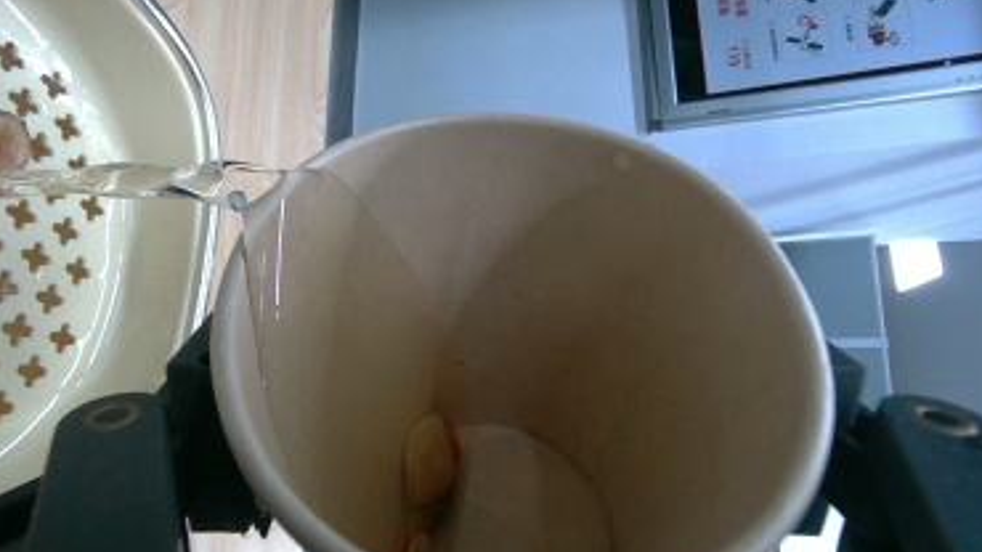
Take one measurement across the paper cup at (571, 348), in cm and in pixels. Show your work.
Actual span: about 7.3 cm
Edge pixels: (213, 348), (824, 348)
Apparent span = 824 - 213 = 611 px
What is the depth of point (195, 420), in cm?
7.2
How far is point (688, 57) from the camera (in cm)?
141.9
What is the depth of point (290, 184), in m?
0.082
